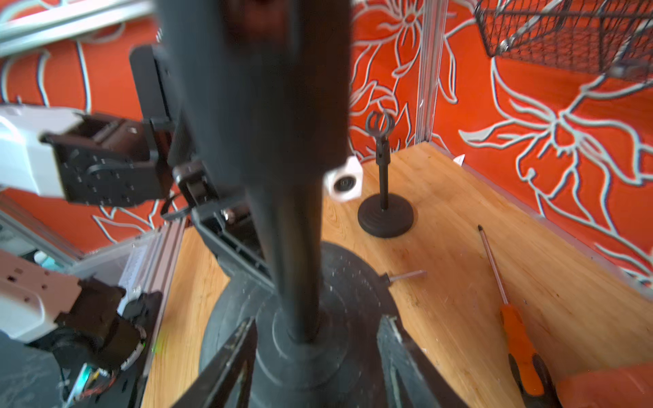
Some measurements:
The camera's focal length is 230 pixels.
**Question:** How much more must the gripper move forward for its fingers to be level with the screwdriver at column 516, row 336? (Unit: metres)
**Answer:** Approx. 0.123 m

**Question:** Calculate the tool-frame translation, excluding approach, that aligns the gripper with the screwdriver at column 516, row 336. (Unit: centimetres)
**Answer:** Right: 24.4 cm; down: 18.2 cm

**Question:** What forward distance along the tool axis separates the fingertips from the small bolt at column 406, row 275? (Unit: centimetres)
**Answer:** Approx. 23.2 cm

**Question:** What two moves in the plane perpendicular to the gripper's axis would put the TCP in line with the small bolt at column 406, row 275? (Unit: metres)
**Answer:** Right: 0.146 m; down: 0.195 m

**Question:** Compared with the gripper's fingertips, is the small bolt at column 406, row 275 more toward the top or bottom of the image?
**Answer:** Top

